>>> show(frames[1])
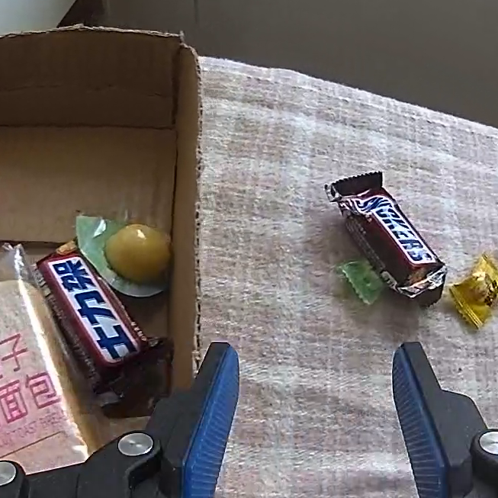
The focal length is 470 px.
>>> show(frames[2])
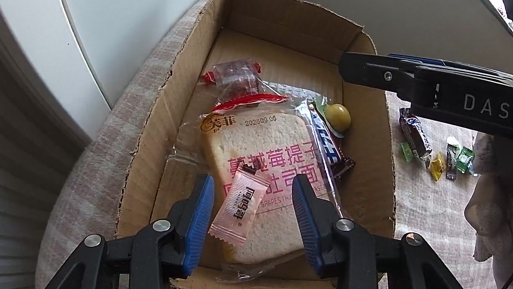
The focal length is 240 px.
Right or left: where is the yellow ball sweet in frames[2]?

right

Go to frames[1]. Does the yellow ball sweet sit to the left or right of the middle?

left

